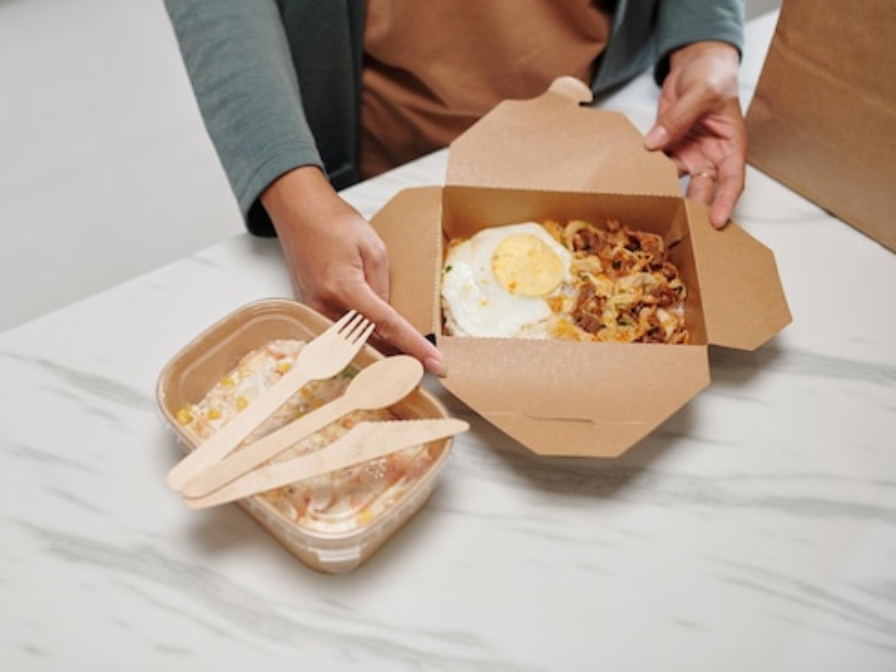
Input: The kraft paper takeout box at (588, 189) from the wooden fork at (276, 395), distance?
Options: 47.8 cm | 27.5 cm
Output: 27.5 cm
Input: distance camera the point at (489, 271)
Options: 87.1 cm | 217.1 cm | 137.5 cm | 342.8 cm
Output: 87.1 cm
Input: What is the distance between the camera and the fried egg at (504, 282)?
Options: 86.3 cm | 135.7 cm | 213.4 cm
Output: 86.3 cm
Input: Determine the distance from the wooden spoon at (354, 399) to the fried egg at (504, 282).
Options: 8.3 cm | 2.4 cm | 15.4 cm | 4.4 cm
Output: 15.4 cm
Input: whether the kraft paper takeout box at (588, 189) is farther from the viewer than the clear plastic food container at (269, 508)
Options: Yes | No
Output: Yes
